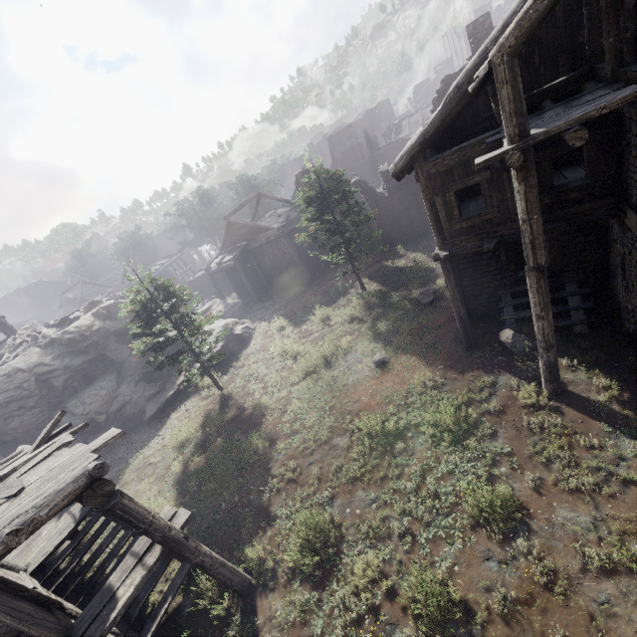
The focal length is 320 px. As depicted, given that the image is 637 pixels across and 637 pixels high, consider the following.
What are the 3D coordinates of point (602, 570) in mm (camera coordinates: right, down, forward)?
(5360, 4759, 6008)

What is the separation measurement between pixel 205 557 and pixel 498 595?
21.0 ft

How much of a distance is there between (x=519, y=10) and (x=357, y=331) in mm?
13276

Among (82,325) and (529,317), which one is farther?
(82,325)

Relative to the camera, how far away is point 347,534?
868 cm

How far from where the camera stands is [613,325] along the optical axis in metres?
10.8

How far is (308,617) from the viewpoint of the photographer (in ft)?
24.2

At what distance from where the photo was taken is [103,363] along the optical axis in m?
20.6

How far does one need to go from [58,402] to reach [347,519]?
63.7 feet

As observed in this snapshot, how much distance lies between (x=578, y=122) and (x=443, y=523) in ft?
29.7

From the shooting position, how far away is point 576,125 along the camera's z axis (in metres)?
5.87

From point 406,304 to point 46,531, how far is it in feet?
56.5

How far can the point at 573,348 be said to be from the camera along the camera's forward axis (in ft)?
35.1

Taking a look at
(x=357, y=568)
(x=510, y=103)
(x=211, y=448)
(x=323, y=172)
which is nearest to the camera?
(x=510, y=103)

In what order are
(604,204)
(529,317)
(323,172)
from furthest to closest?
(323,172)
(529,317)
(604,204)

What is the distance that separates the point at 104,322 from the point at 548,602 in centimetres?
2445

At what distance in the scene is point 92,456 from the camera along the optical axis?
6.55 metres

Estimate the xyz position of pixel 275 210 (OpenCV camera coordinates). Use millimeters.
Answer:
(-3961, -9880, 29141)

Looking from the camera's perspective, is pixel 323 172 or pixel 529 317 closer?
pixel 529 317

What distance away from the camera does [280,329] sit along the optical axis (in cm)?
2220

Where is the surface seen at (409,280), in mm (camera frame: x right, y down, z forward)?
(5853, -2463, 20469)

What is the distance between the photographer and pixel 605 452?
25.3 feet

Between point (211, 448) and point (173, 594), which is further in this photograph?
point (211, 448)
